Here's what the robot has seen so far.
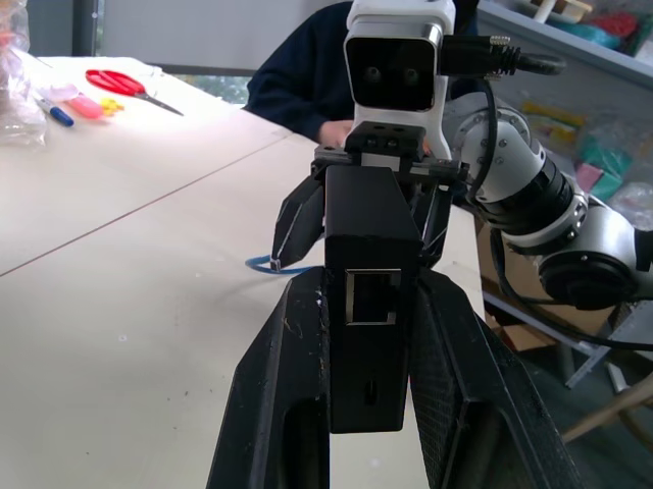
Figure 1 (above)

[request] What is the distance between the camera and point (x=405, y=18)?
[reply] Approx. 15.4 cm.
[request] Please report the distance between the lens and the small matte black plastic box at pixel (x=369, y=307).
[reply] Approx. 8.8 cm.
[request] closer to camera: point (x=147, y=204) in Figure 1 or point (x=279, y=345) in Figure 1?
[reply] Point (x=279, y=345) in Figure 1.
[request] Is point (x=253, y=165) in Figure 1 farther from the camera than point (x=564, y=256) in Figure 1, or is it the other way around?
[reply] Point (x=253, y=165) in Figure 1.
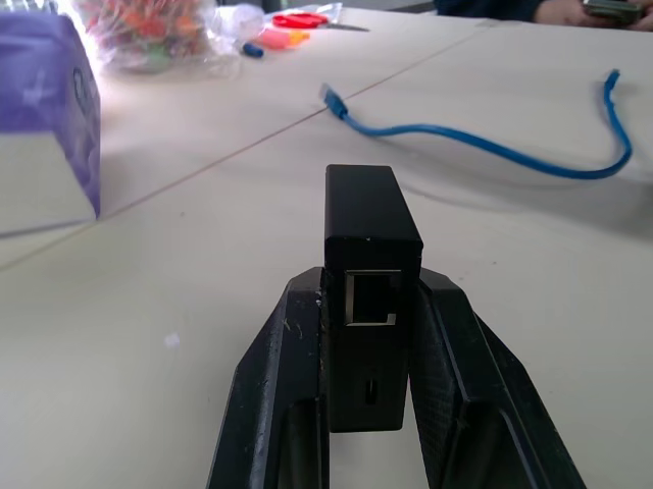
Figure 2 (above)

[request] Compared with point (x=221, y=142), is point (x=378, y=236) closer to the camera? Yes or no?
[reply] Yes.
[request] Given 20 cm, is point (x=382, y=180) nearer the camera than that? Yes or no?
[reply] Yes.
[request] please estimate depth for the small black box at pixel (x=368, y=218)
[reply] Approx. 8.7 cm.
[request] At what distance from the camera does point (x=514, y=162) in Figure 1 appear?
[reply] Approx. 25.8 cm.
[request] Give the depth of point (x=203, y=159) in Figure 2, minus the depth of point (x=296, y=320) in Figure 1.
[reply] 19.5 cm.
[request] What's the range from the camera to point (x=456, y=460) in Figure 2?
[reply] Approx. 6.5 cm.
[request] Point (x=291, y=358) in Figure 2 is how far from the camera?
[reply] Approx. 6.4 cm.
